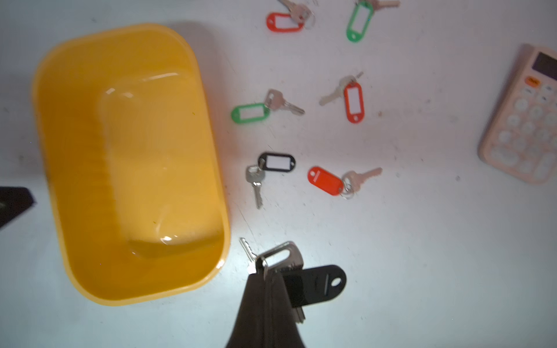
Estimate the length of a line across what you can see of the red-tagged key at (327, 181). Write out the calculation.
Actual size ≈ 4.9 cm
Opposite edges: (308, 171), (342, 190)
Size in pixels = sqrt((342 - 308)^2 + (190 - 171)^2) = 39 px
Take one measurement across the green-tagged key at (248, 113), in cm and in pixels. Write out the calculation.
Actual size ≈ 5.0 cm
Opposite edges: (231, 116), (269, 110)
Size in pixels = sqrt((269 - 231)^2 + (116 - 110)^2) = 38 px
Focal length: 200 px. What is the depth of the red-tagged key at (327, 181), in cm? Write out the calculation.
Distance from the camera = focal length * actual size / size in pixels = 200 * 4.9 / 39 = 25.1 cm
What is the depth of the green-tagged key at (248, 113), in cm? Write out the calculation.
Distance from the camera = focal length * actual size / size in pixels = 200 * 5.0 / 38 = 26.3 cm
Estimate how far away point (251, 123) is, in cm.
25.4
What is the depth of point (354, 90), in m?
0.252
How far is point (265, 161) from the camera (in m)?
0.252
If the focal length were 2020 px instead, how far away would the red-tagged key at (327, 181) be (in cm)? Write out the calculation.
Distance from the camera = focal length * actual size / size in pixels = 2020 * 4.9 / 39 = 253.8 cm
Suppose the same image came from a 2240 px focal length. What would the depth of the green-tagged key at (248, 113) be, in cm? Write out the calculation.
Distance from the camera = focal length * actual size / size in pixels = 2240 * 5.0 / 38 = 294.7 cm
